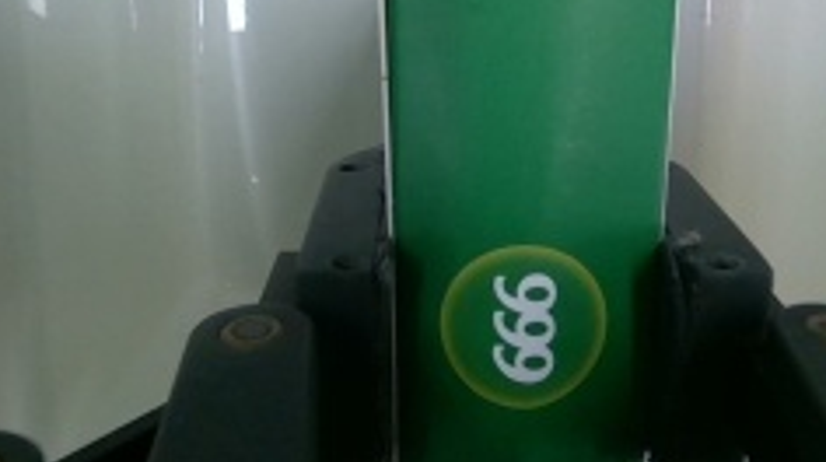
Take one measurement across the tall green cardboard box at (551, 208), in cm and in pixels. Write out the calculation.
Real span ≈ 2.9 cm
Endpoints: (393, 208), (663, 208)
Apparent span = 663 - 393 = 270 px
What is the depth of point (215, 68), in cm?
21.4
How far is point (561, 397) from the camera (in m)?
0.083
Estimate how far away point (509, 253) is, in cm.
8.0
